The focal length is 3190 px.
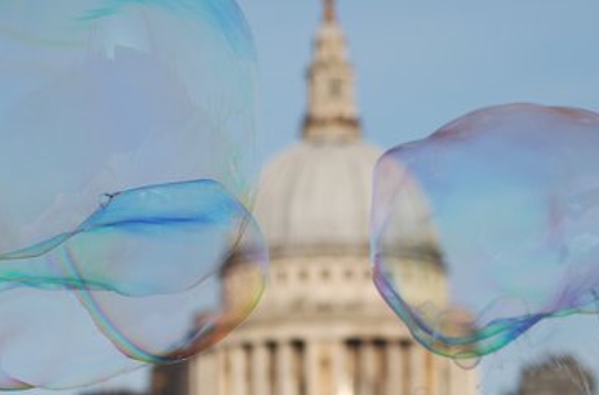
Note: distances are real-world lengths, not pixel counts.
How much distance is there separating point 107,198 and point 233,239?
1331 mm

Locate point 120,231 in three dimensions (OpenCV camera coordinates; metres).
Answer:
(-1.67, 0.32, 29.62)

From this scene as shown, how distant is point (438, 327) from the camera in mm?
32457

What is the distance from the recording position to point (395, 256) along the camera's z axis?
3222 cm

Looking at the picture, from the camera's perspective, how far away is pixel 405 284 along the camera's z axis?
32632 millimetres

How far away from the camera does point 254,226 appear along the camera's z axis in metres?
30.3

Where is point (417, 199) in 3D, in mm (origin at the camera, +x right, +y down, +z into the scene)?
(1205, 25, 32616)

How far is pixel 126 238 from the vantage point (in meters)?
29.6

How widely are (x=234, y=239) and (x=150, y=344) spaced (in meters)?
1.26

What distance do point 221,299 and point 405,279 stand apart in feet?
7.15

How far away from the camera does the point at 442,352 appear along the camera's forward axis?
31742mm

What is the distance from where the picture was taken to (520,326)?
1265 inches

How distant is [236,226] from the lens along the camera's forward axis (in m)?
30.0

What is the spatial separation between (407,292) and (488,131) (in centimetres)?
189

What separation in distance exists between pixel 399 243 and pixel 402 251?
150 millimetres

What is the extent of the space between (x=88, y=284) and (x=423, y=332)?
4234 mm

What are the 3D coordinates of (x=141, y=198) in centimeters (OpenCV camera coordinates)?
(-148, 1, 2998)

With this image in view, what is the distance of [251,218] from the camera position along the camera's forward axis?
99.2ft
